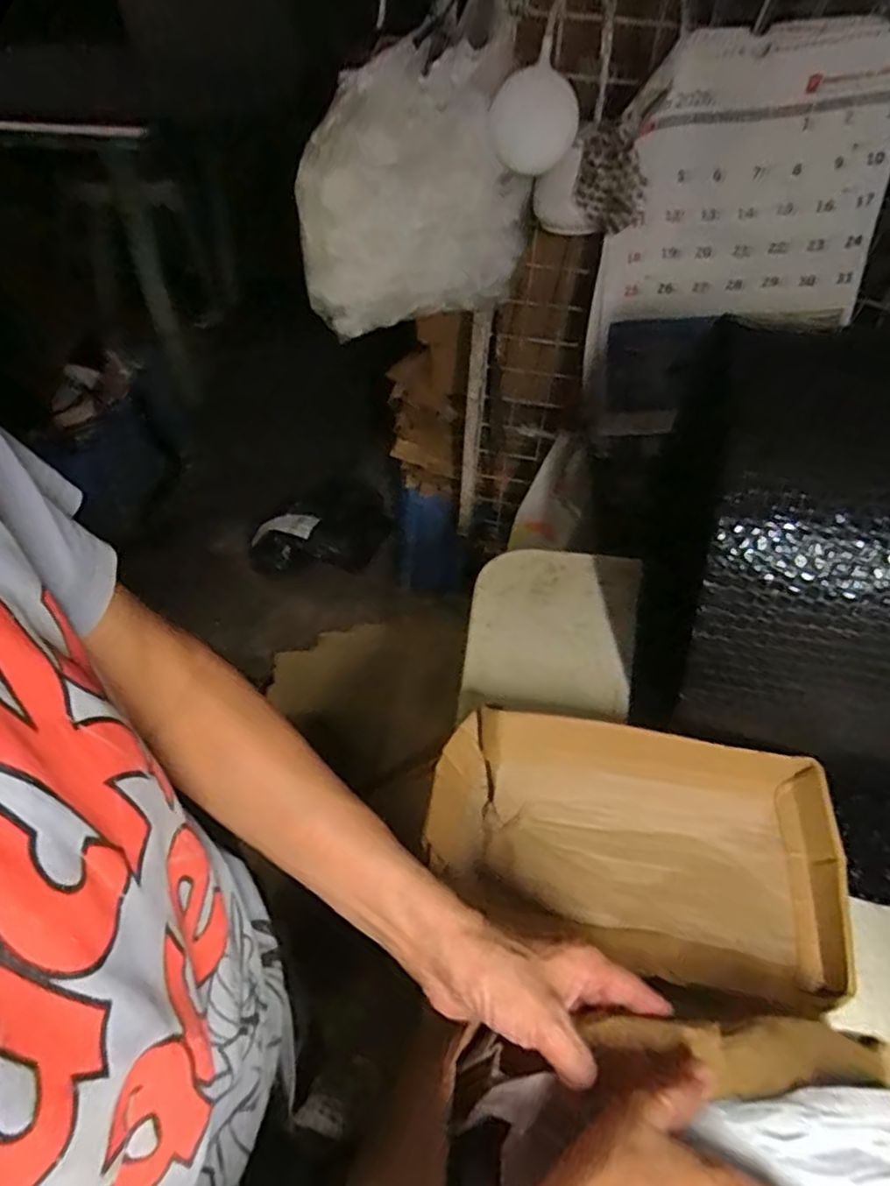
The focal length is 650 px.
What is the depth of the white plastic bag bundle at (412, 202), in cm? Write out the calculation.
Edges: (407, 36), (407, 321)
Real size ≈ 32.2 cm
Size in pixels = 321 - 36 = 285 px
Depth = focal length * real size / size in pixels = 650 * 32.2 / 285 = 73.4 cm
